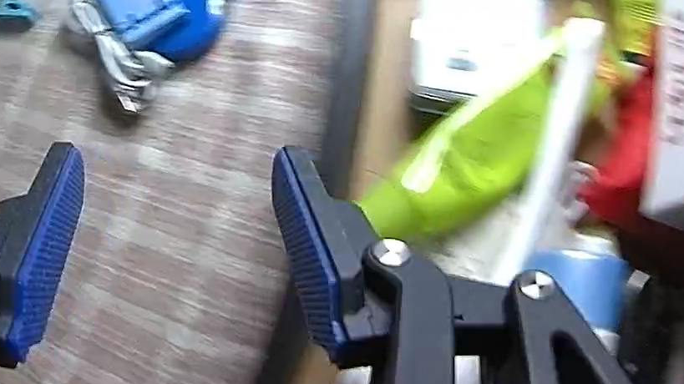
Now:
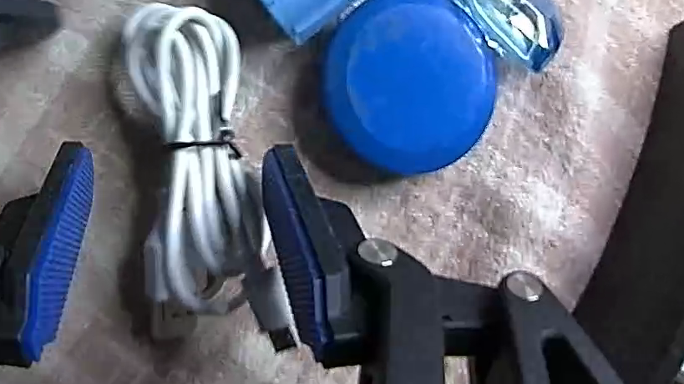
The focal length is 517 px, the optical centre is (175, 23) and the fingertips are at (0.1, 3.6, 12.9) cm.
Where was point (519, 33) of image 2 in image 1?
out of view
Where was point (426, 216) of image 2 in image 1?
[211, 65]
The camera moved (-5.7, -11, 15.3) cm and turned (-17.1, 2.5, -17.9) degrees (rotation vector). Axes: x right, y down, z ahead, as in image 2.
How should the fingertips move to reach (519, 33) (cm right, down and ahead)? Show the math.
Same point in image 1: out of view, so can't triangulate
Depth by eye ≈ 12.0 cm
Right of the camera ≈ 9.5 cm
Down from the camera ≈ 0.3 cm
From the fingertips = (right, down, depth) - fingertips = (9.5, 0.3, 12.0) - (0.1, 3.6, 12.9) = (9.4, -3.3, -0.9) cm
Between the fingers? no
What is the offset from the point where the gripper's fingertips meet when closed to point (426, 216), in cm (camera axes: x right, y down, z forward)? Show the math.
Same point in image 1: (211, 65)
Lens distortion: too large to triangulate
Depth by eye ≈ 12.3 cm
Right of the camera ≈ 6.9 cm
Down from the camera ≈ 5.3 cm
From the fingertips = (right, down, depth) - fingertips = (6.9, 5.3, 12.3) - (0.1, 3.6, 12.9) = (6.8, 1.7, -0.6) cm
Between the fingers? no
